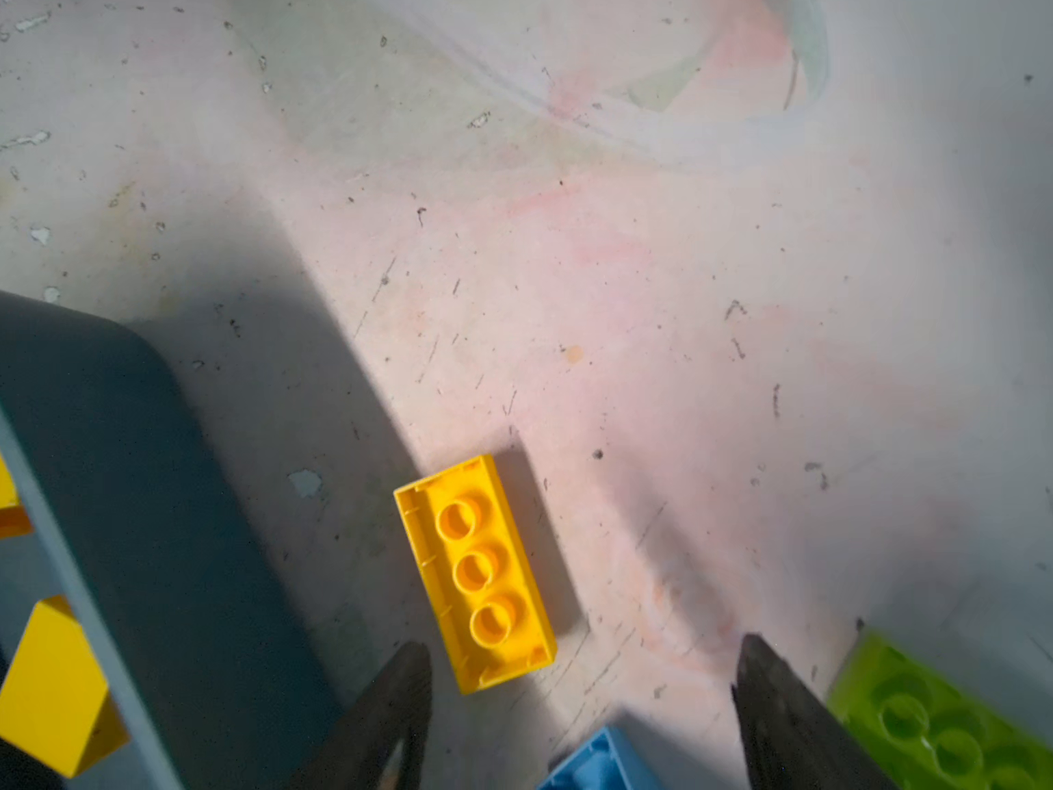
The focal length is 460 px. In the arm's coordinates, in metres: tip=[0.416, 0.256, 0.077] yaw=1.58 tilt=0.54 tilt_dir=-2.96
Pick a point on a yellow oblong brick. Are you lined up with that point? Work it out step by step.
Yellow oblong brick: at (476, 572)
Where the gripper would land: (585, 571)
Gap right in the picture ≈ -0.035 m
Gap up in the picture ≈ 0.001 m
Picture right, in the arm's axes = (cos(yaw), sin(yaw)) = (cos(1.58), sin(1.58)) = (-0.009, 1.000)
Picture up, in the arm's axes = (-sin(yaw), cos(yaw)) = (-1.000, -0.009)
Move = gap right × picture right + gap up × picture up = -0.035 × (-0.009, 1.000) + 0.001 × (-1.000, -0.009) = (-0.001, -0.035) m
Target = tip + move = (0.416, 0.256) + (-0.001, -0.035) = (0.415, 0.221) m
Distance to move = √((-0.001)² + (-0.035)²) = 0.035 m
Lined up (within 0.02 m)? 0.035 ≥ 0.02, so no
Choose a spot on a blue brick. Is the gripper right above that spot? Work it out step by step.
Blue brick: at (599, 762)
Where the gripper would land: (585, 571)
Gap right in the picture ≈ 0.005 m
Gap up in the picture ≈ -0.052 m
Picture right, in the arm's axes = (cos(yaw), sin(yaw)) = (cos(1.58), sin(1.58)) = (-0.009, 1.000)
Picture up, in the arm's axes = (-sin(yaw), cos(yaw)) = (-1.000, -0.009)
Move = gap right × picture right + gap up × picture up = 0.005 × (-0.009, 1.000) + (-0.052) × (-1.000, -0.009) = (0.052, 0.005) m
Target = tip + move = (0.416, 0.256) + (0.052, 0.005) = (0.468, 0.261) m
Distance to move = √(0.052² + 0.005²) = 0.052 m
Lined up (within 0.02 m)? 0.052 ≥ 0.02, so no
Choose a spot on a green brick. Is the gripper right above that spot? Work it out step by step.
Green brick: at (938, 721)
Where the gripper would land: (585, 571)
Gap right in the picture ≈ 0.101 m
Gap up in the picture ≈ -0.034 m
Picture right, in the arm's axes = (cos(yaw), sin(yaw)) = (cos(1.58), sin(1.58)) = (-0.009, 1.000)
Picture up, in the arm's axes = (-sin(yaw), cos(yaw)) = (-1.000, -0.009)
Move = gap right × picture right + gap up × picture up = 0.101 × (-0.009, 1.000) + (-0.034) × (-1.000, -0.009) = (0.033, 0.101) m
Target = tip + move = (0.416, 0.256) + (0.033, 0.101) = (0.449, 0.357) m
Distance to move = √(0.033² + 0.101²) = 0.106 m
Lined up (within 0.02 m)? 0.106 ≥ 0.02, so no
